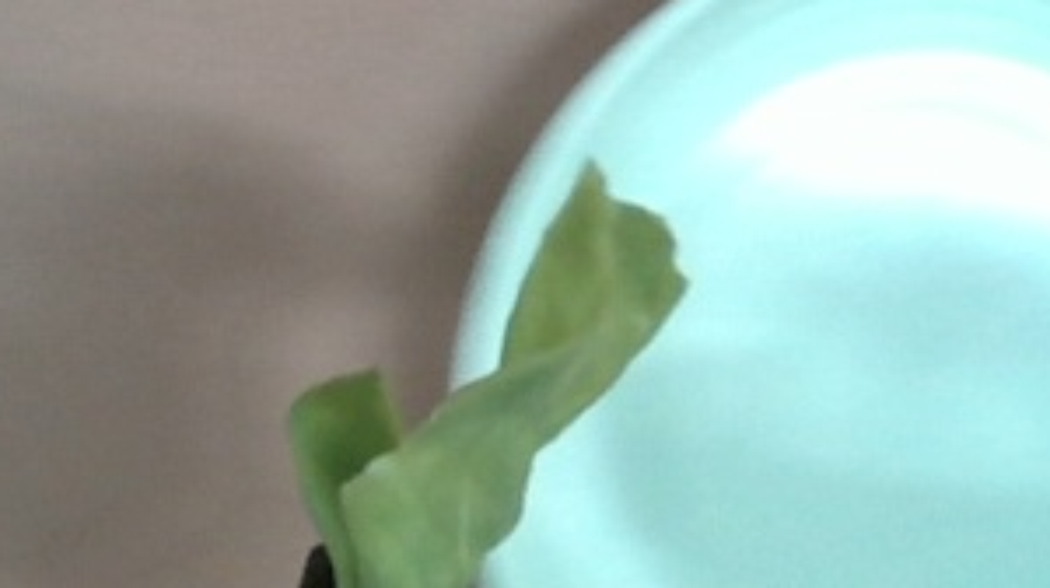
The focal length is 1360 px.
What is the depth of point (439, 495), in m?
0.139
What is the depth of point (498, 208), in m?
0.266
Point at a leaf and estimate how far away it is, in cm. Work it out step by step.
Location: (481, 470)
Edges: (327, 544), (681, 264)
Size in pixels = sqrt((681 - 327)^2 + (544 - 264)^2) = 451 px
Actual size: about 4.7 cm
Depth = focal length * actual size / size in pixels = 1360 * 4.7 / 451 = 14.2 cm
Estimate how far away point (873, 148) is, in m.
0.268
